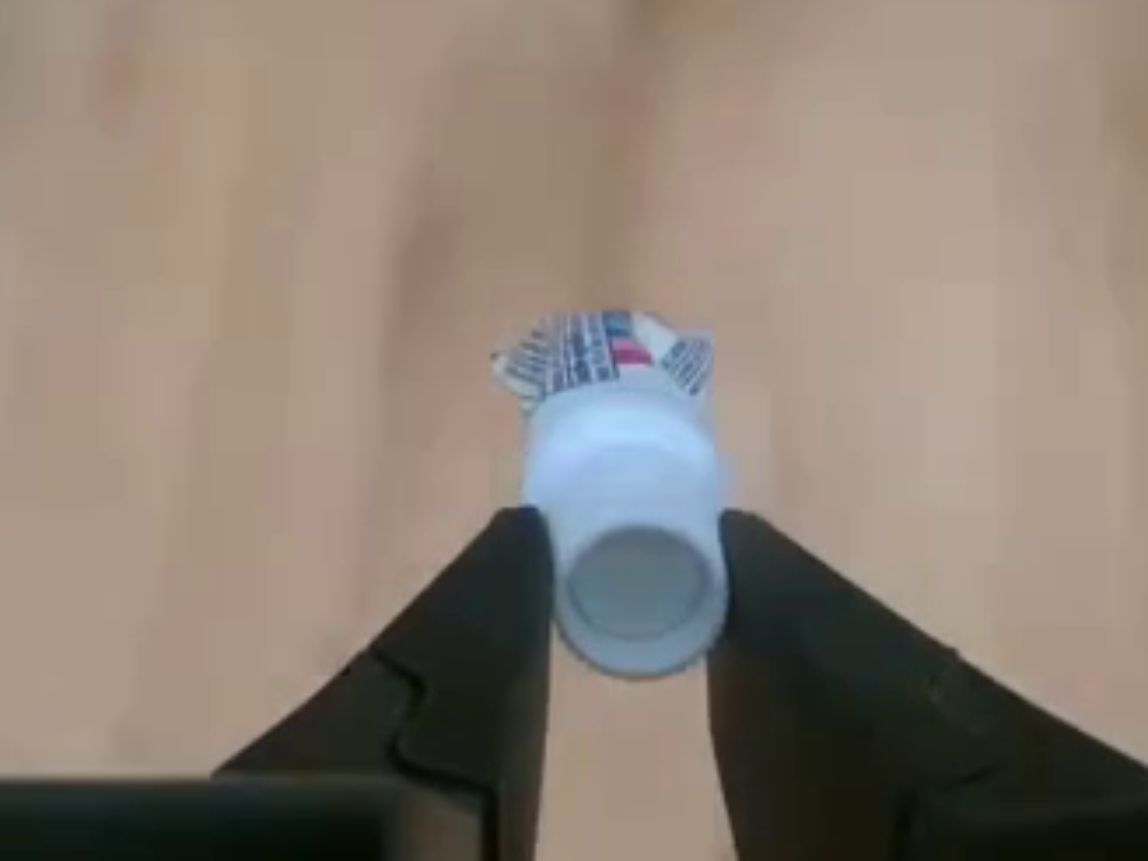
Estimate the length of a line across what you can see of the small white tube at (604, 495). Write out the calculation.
True span: about 1.8 cm
Edges: (530, 504), (725, 483)
Apparent span = sqrt((725 - 530)^2 + (504 - 483)^2) = 196 px
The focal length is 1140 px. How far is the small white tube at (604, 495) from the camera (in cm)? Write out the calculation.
Distance from the camera = focal length * true span / apparent span = 1140 * 1.8 / 196 = 10.5 cm
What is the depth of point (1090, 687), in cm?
22.6
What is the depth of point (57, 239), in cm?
29.3
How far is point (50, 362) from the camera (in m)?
0.283
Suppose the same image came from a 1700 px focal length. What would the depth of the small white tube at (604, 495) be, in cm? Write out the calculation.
Distance from the camera = focal length * true span / apparent span = 1700 * 1.8 / 196 = 15.6 cm
